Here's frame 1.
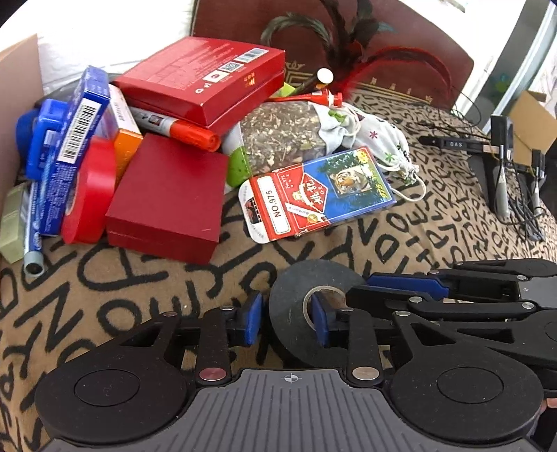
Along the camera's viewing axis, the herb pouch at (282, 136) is 0.201 metres out.
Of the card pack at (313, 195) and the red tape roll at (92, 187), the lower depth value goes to the red tape roll.
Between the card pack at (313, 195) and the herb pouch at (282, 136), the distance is 0.055 metres.
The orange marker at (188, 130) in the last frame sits 0.163 metres from the camera.
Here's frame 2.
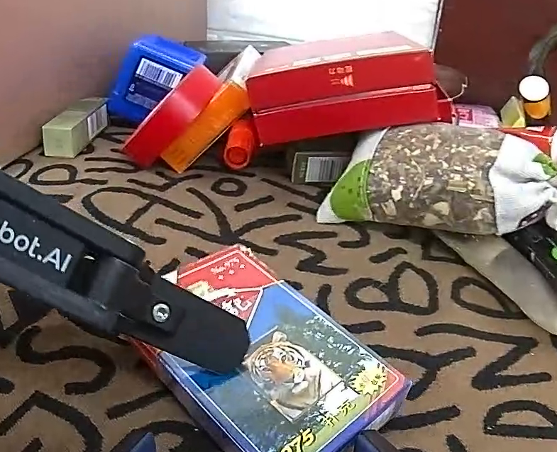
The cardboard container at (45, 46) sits 0.325 metres from the camera.
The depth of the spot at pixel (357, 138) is 0.317 metres.
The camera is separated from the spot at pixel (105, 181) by 0.307 metres.
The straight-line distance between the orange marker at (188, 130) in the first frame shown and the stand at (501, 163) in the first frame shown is 0.451 metres.
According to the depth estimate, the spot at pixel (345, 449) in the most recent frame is 0.150 metres from the camera.
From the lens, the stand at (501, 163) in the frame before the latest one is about 0.311 metres away.
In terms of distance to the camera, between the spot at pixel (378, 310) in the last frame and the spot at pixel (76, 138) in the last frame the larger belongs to the spot at pixel (76, 138) in the last frame.
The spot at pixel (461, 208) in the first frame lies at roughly 0.314 metres from the camera.
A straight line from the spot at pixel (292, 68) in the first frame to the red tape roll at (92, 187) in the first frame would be 0.408 metres long.
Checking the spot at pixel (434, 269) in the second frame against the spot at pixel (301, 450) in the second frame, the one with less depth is the spot at pixel (301, 450) in the second frame.
